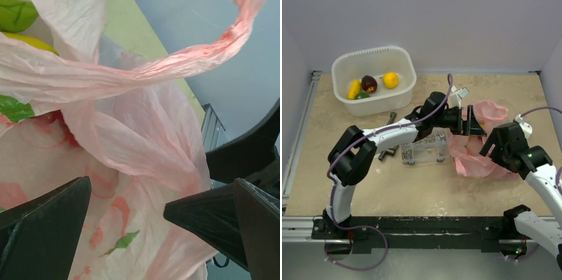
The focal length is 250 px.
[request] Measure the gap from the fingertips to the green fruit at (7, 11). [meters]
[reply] The distance separating the green fruit at (7, 11) from the fingertips is 0.246 m.
